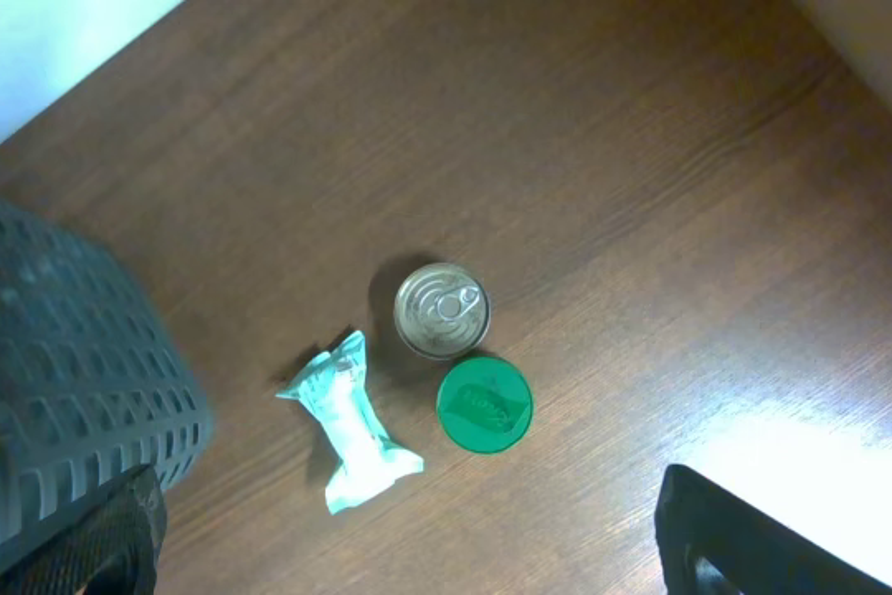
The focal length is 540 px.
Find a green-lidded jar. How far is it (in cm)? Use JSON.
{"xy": [486, 404], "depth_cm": 36.4}
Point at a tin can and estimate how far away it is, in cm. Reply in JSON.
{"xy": [441, 298], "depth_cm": 42.6}
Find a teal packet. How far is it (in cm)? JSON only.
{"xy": [327, 389], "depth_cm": 42.1}
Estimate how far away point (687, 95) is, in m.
0.448
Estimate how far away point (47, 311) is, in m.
0.318
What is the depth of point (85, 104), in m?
0.511
